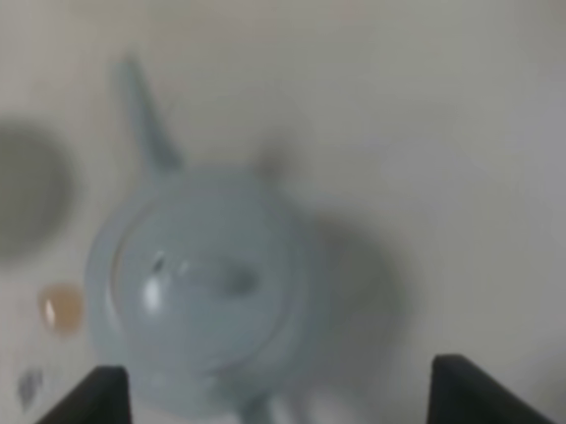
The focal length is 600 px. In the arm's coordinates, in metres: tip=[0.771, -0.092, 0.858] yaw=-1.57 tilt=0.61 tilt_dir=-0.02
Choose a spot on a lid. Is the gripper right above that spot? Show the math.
Lid: pixel (206, 259)
Where the gripper would land: (248, 378)
Error right in the image ≈ -0.016 m
Error up in the image ≈ 0.043 m
Image right, in the arm's axes = (cos(yaw), sin(yaw)) = (cos(-1.57), sin(-1.57)) = (0.001, -1.000)
Image up, in the arm's axes = (-sin(yaw), cos(yaw)) = (1.000, 0.001)
Move = error right · image right + error up · image up = -0.016 · (0.001, -1.000) + 0.043 · (1.000, 0.001) = (0.043, 0.016) m
Goal = tip + move = (0.771, -0.092) + (0.043, 0.016) = (0.814, -0.076) m
Length of the move = √(0.043² + 0.016²) = 0.046 m
Lined up (within 0.02 m)? 0.046 ≥ 0.02, so no
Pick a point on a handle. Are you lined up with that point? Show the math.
Handle: pixel (162, 157)
Where the gripper would land: (248, 378)
Error right in the image ≈ -0.034 m
Error up in the image ≈ 0.084 m
Image right, in the arm's axes = (cos(yaw), sin(yaw)) = (cos(-1.57), sin(-1.57)) = (0.001, -1.000)
Image up, in the arm's axes = (-sin(yaw), cos(yaw)) = (1.000, 0.001)
Move = error right · image right + error up · image up = -0.034 · (0.001, -1.000) + 0.084 · (1.000, 0.001) = (0.084, 0.034) m
Goal = tip + move = (0.771, -0.092) + (0.084, 0.034) = (0.855, -0.058) m
Length of the move = √(0.084² + 0.034²) = 0.091 m
Lined up (within 0.02 m)? 0.091 ≥ 0.02, so no
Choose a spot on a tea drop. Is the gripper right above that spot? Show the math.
Tea drop: pixel (60, 301)
Where the gripper would land: (248, 378)
Error right in the image ≈ -0.070 m
Error up in the image ≈ 0.028 m
Image right, in the arm's axes = (cos(yaw), sin(yaw)) = (cos(-1.57), sin(-1.57)) = (0.001, -1.000)
Image up, in the arm's axes = (-sin(yaw), cos(yaw)) = (1.000, 0.001)
Move = error right · image right + error up · image up = -0.070 · (0.001, -1.000) + 0.028 · (1.000, 0.001) = (0.028, 0.070) m
Goal = tip + move = (0.771, -0.092) + (0.028, 0.070) = (0.799, -0.022) m
Length of the move = √(0.028² + 0.070²) = 0.075 m
Lined up (within 0.02 m)? 0.075 ≥ 0.02, so no
